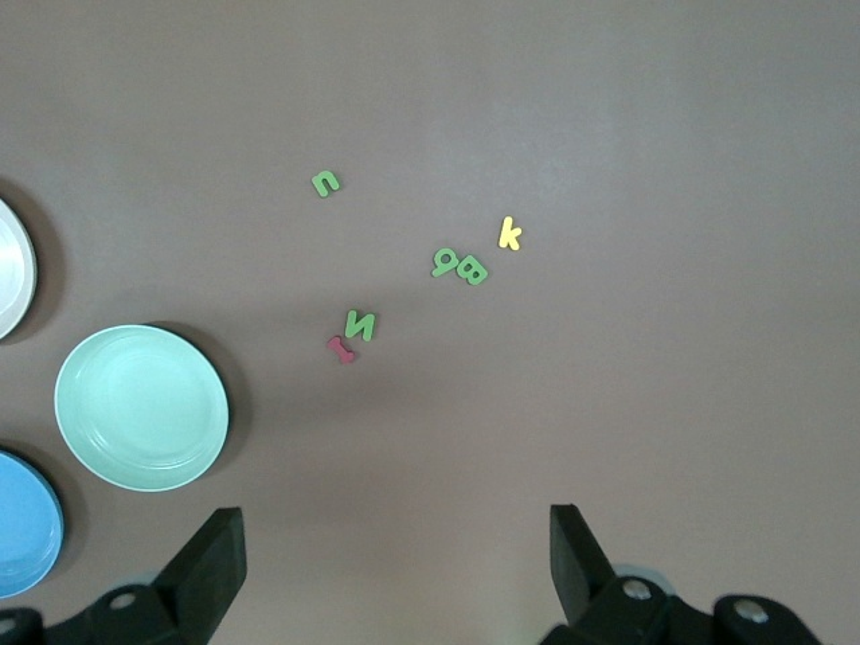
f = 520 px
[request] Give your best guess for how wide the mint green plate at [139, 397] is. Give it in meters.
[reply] About 0.197m
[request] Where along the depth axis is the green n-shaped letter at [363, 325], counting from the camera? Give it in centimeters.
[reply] About 58.8cm
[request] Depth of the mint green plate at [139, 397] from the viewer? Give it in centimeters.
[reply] About 60.5cm
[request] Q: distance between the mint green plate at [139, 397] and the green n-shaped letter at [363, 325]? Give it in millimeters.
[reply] About 279mm
